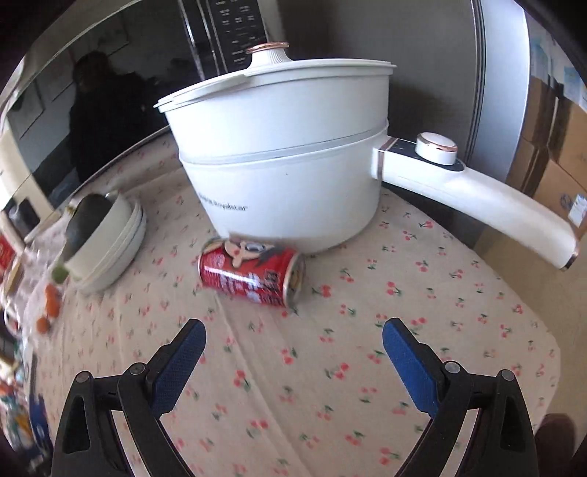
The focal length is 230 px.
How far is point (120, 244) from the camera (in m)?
0.219
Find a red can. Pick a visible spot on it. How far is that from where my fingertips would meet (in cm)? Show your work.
Where the fingertips would meet: at (296, 320), depth ≈ 12.9 cm
Red can: at (266, 274), depth ≈ 16.0 cm
Forward = object depth - fingertip depth = 16.0 - 12.9 = 3.1 cm
Right of the fingertips ≈ -2.2 cm
Down from the fingertips ≈ -2.5 cm
Total distance = √(forward² + right² + down²) = √(3.1² + (-2.2)² + (-2.5)²) = 4.5 cm
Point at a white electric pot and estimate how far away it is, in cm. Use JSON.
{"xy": [288, 151], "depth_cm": 14.0}
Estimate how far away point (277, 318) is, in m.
0.184
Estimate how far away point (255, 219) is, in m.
0.185
